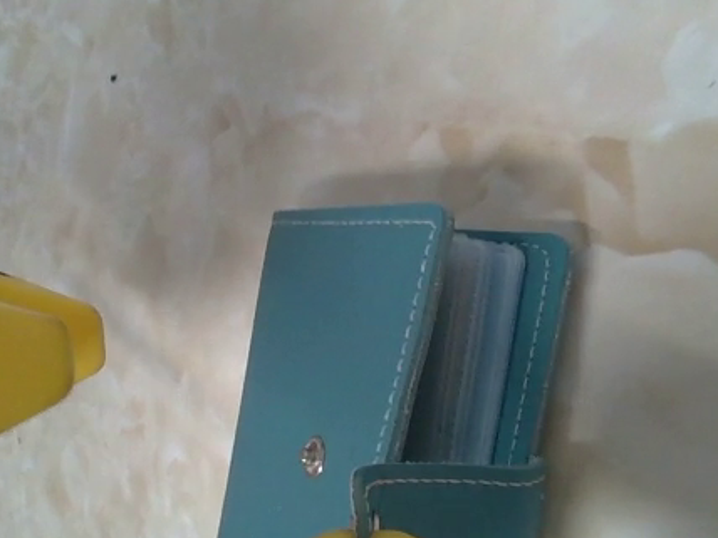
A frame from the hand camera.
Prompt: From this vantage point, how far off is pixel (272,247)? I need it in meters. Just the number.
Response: 0.165

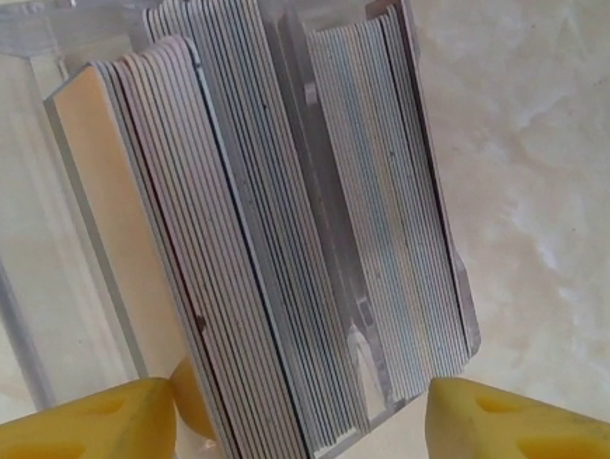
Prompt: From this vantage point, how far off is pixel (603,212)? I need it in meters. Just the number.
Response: 0.231

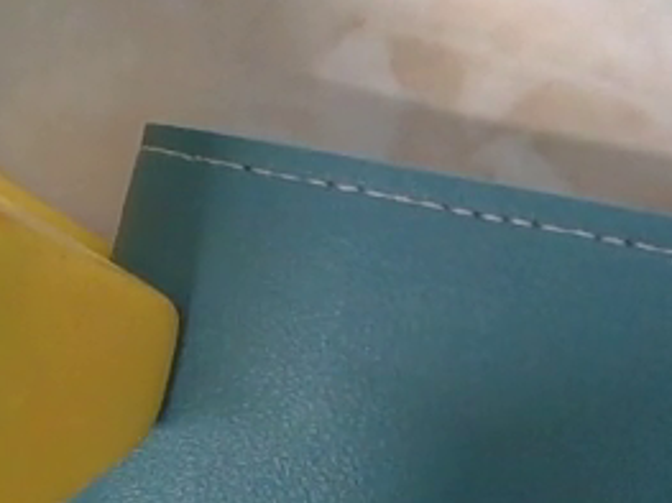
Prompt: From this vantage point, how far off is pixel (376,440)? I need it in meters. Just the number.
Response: 0.100

